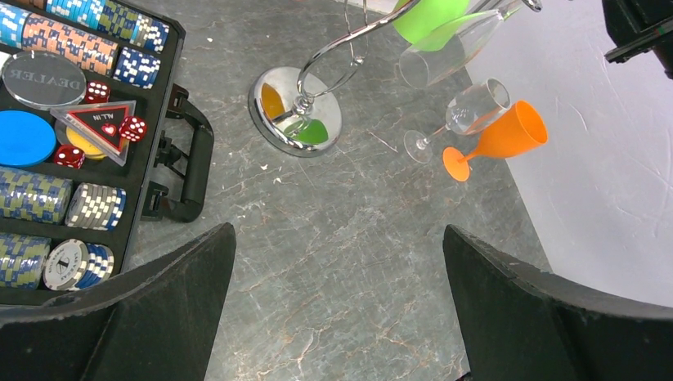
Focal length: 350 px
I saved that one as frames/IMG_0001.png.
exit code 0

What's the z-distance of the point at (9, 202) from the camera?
Around 27 centimetres.
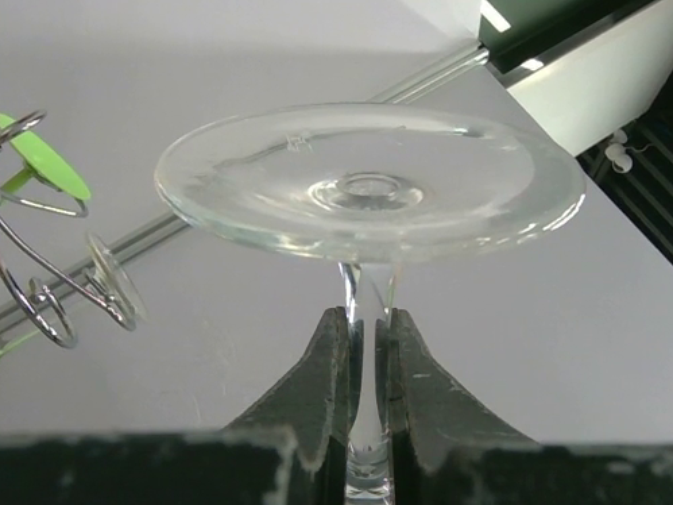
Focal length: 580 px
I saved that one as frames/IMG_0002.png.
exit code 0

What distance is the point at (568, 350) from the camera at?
Around 79 centimetres.
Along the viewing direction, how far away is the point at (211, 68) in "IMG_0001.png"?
Around 49 centimetres.
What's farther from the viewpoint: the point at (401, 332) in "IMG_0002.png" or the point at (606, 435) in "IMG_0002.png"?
The point at (606, 435) in "IMG_0002.png".
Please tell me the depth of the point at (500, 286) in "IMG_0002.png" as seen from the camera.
Around 83 centimetres.
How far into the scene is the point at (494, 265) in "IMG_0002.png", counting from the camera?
Around 85 centimetres.
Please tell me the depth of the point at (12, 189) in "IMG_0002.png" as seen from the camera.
Around 41 centimetres.
